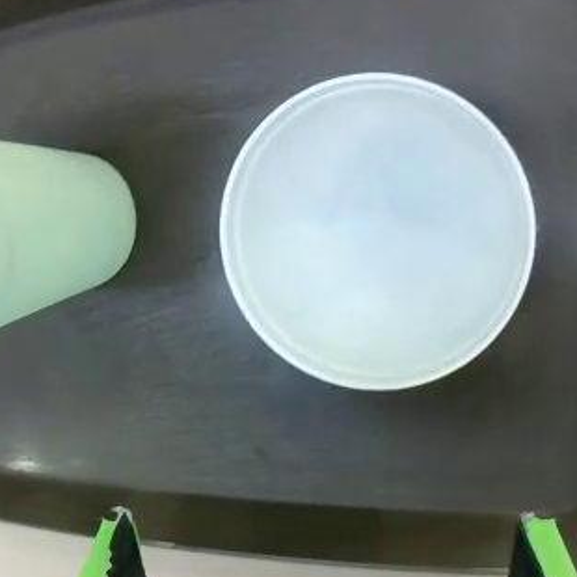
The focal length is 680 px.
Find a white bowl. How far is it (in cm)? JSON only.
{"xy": [376, 229], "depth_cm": 28.2}
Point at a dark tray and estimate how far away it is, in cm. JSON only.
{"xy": [142, 56], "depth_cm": 29.4}
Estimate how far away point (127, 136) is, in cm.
30.5
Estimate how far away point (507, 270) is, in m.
0.243
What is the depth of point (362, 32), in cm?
27.1
